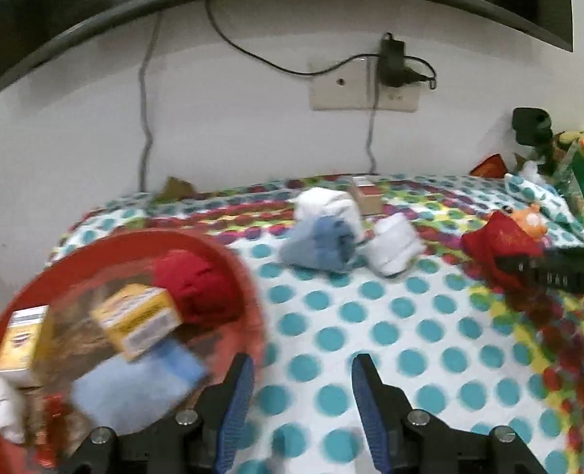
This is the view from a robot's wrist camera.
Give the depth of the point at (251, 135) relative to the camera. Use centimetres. Approximately 44.1 cm.
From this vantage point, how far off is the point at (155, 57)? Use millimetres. I'd estimate 351 mm.
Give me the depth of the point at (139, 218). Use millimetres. Approximately 388 mm.
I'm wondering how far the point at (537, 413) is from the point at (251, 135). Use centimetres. I get 48.6 cm.
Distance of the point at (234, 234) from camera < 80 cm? Yes
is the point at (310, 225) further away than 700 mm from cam No
